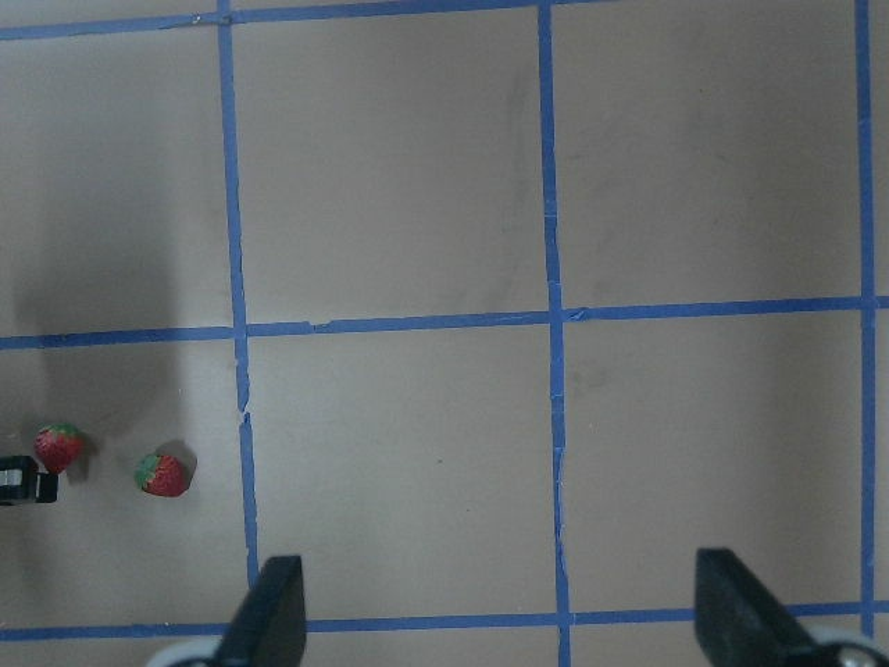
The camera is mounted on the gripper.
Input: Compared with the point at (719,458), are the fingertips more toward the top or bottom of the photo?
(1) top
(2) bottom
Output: (2)
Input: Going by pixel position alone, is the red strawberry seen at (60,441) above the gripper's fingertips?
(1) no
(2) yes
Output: (2)
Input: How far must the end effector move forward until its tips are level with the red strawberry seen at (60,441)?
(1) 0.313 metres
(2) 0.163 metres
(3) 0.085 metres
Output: (1)
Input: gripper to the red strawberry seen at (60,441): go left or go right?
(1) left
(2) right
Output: (1)
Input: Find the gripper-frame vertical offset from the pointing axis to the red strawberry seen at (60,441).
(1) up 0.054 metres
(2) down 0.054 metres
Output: (2)
